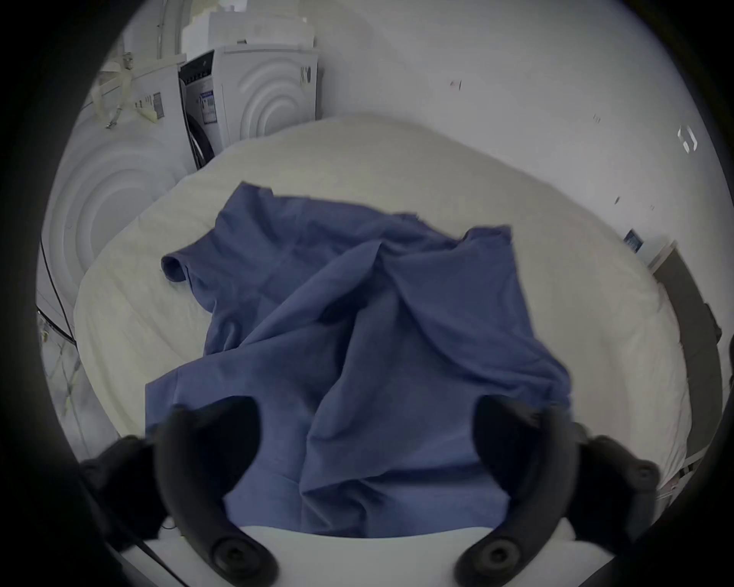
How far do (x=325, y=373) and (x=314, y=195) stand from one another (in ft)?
0.817

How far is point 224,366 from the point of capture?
0.130m

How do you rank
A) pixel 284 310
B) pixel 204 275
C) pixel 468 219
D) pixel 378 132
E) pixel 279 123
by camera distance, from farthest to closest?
pixel 279 123 > pixel 378 132 > pixel 468 219 > pixel 204 275 > pixel 284 310

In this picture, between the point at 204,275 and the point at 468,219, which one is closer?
the point at 204,275

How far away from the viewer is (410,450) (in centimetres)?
12.5

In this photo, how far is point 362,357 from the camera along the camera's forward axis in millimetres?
145

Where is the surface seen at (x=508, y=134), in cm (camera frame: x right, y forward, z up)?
(61.5, 64.1, 69.8)

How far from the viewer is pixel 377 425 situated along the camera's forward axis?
13.2cm

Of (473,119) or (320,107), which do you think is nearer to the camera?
(473,119)

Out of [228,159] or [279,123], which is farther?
[279,123]

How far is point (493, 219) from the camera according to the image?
0.324 metres

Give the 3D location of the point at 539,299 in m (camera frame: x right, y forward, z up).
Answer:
(0.236, 0.237, -0.007)

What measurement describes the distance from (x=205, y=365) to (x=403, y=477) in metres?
0.167

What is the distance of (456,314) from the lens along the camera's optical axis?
18.2 centimetres

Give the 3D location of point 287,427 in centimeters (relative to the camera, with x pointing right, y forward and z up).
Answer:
(-5.4, 12.2, -9.0)

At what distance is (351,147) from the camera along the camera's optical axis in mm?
429

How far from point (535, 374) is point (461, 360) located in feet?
0.291

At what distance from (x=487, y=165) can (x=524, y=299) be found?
572mm

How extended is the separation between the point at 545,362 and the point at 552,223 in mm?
432

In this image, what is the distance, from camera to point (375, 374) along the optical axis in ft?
0.483

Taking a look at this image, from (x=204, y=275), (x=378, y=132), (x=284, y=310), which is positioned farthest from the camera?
(x=378, y=132)

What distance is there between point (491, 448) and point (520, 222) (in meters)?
0.429

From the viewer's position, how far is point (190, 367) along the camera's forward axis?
0.417 feet
